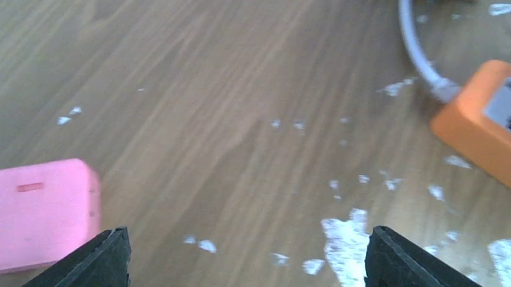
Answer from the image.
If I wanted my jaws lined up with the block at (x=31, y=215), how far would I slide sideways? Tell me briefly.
Something like 0.113 m left.
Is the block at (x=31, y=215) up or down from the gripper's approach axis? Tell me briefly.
Go down.
